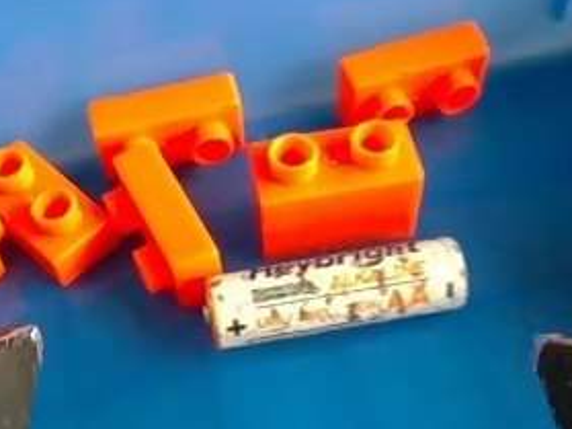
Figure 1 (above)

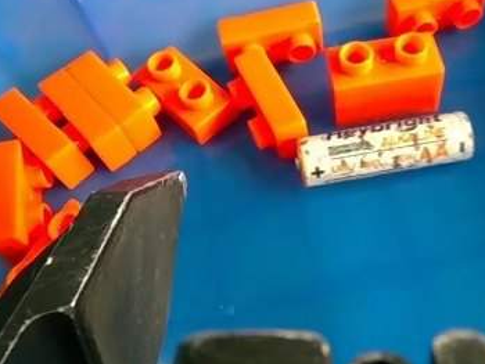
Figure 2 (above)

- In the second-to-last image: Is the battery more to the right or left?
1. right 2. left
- 1. right
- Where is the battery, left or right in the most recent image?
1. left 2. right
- 2. right
